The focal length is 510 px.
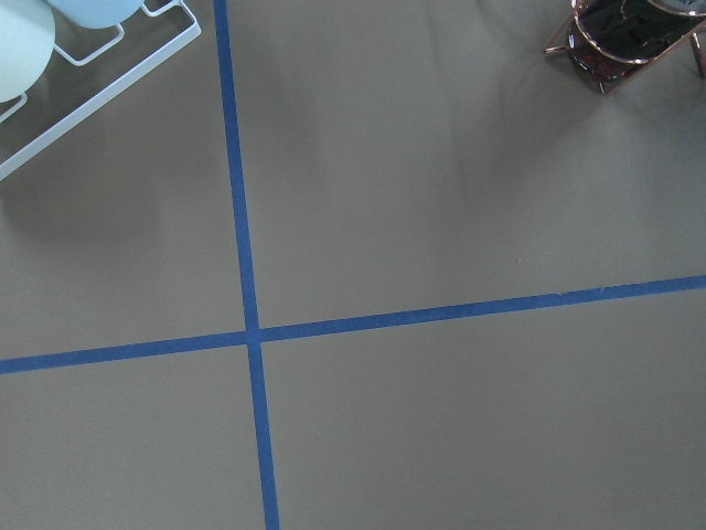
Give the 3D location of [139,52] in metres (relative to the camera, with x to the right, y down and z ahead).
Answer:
(-0.164, -0.165, 0.393)

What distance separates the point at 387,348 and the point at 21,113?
0.328 metres

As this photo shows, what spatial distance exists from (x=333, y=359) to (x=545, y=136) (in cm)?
23.9

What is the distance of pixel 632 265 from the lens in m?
0.396

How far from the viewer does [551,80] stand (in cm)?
40.7

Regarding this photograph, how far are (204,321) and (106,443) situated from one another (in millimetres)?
110

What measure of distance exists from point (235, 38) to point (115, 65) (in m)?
0.094

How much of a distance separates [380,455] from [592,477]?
16.0cm

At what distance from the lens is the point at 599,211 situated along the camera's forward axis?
0.399m

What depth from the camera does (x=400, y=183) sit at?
394 mm

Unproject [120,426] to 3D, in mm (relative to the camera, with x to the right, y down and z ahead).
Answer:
(-168, 115, 370)

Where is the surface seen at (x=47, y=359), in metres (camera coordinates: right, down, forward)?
(-0.222, 0.066, 0.372)

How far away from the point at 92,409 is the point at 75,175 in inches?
6.83

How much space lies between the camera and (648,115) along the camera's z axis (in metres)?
0.408

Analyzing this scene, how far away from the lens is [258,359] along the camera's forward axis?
37.8cm

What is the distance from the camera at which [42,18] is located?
29.3cm

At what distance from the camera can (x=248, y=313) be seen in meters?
0.381

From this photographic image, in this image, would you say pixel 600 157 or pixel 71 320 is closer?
pixel 71 320

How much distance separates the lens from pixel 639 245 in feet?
1.306
